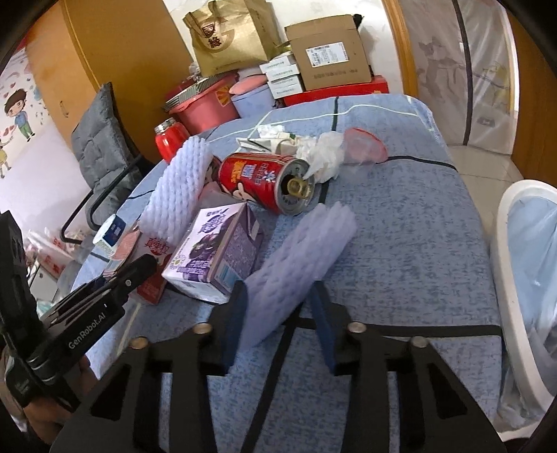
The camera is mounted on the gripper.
Find the real distance, not the image one, between pixel (457, 196) and the pale lilac foam sleeve @ (299, 261). Use meters. About 0.152 metres
Who's closer to the camera, pixel (120, 167) or the pale lilac foam sleeve @ (299, 261)? The pale lilac foam sleeve @ (299, 261)
Find out if pixel (224, 193) is farther than 0.48 metres from the camera
Yes or no? No
How far is pixel (322, 148) located from pixel (151, 201) in meters? About 0.156 metres
From the camera, how far is pixel (457, 196) in meters? About 0.134 metres
What is the direct line distance between pixel (374, 175) and pixel (224, 193) in meters? About 0.144 metres
